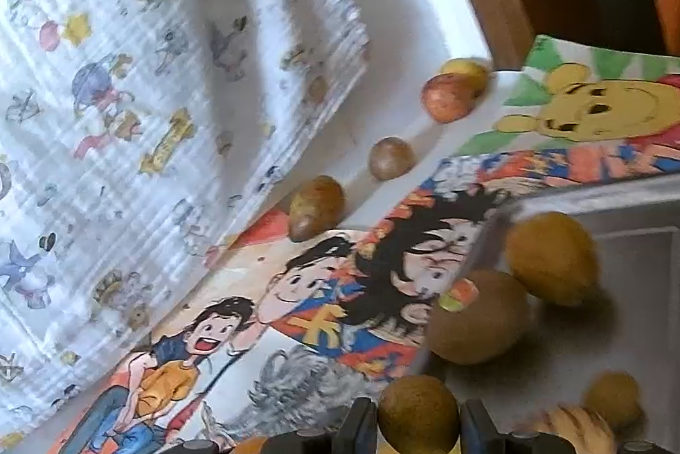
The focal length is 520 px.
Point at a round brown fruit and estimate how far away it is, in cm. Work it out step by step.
Location: (548, 250)
Endpoints: (532, 217), (576, 305)
Span in pixels = sqrt((576 - 532)**2 + (305 - 217)**2) = 98 px
Actual span ~ 5.9 cm
Depth = focal length * actual span / span in pixels = 520 * 5.9 / 98 = 31.3 cm
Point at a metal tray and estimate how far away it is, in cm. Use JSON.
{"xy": [675, 315], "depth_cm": 26.4}
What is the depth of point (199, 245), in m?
0.48
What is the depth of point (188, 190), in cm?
45.2
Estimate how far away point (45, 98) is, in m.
0.34
